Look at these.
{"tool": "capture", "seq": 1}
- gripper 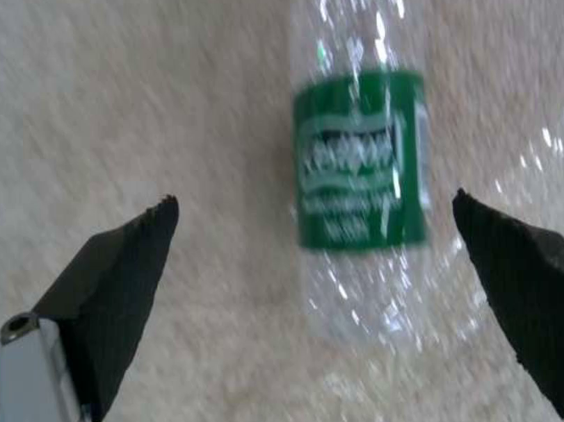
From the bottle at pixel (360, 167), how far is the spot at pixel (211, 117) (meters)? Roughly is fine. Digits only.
0.09
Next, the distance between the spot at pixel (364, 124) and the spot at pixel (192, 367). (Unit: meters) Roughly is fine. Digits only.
0.15
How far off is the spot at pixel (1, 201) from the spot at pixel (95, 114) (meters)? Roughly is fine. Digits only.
0.07
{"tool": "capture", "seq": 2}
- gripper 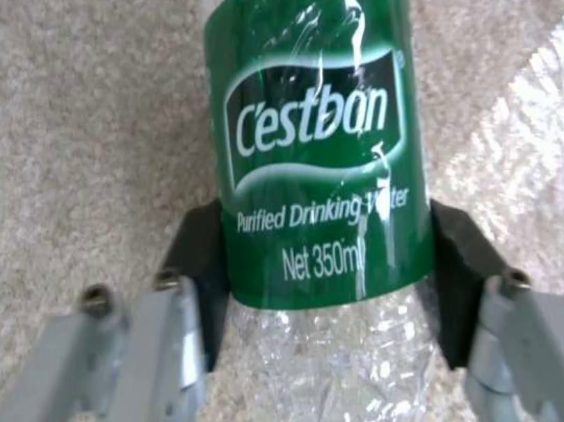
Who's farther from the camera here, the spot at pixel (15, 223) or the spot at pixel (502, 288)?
spot at pixel (15, 223)
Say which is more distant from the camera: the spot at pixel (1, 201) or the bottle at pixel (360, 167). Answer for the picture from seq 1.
spot at pixel (1, 201)
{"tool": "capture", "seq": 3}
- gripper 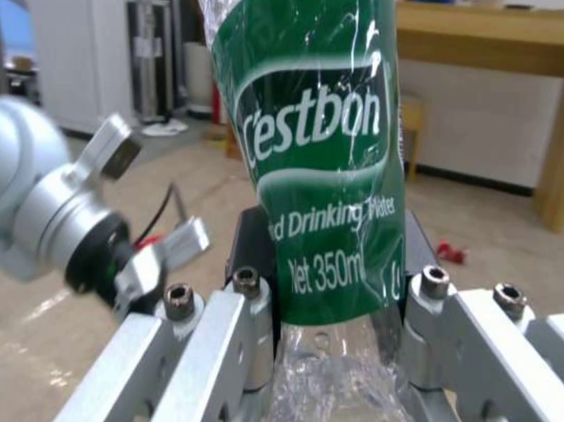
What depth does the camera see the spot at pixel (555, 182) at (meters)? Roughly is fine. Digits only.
1.76
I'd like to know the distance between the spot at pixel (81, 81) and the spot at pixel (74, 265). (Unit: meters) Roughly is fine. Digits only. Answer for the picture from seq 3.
2.30
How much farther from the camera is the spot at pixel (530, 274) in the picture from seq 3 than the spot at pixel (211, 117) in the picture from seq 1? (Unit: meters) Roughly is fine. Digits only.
1.18
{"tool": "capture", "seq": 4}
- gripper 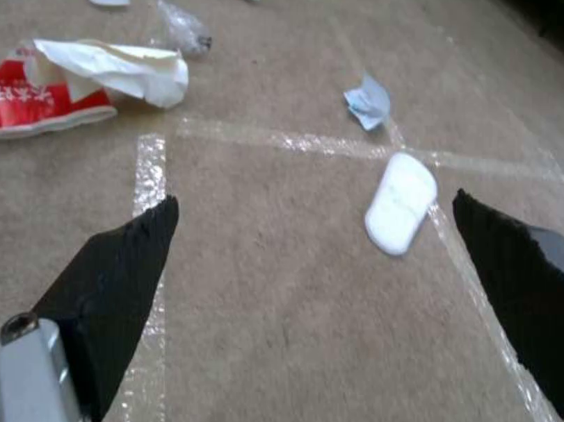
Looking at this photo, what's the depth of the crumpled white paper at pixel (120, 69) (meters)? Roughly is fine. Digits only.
0.53
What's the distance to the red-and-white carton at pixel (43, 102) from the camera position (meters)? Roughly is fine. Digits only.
0.50
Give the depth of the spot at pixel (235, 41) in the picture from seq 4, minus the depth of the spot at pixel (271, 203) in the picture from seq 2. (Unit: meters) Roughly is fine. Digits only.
0.75
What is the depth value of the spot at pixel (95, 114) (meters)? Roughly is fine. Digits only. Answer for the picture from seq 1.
0.19
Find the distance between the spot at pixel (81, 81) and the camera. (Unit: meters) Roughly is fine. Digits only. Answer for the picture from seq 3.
2.22
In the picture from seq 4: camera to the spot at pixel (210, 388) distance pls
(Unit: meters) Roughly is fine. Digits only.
0.38
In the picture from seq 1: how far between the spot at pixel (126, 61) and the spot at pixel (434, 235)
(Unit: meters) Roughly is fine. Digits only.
0.19
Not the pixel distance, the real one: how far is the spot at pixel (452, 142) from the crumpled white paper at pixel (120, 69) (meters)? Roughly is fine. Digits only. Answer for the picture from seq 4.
0.78
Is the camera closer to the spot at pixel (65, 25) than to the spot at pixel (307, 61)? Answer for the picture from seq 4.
yes
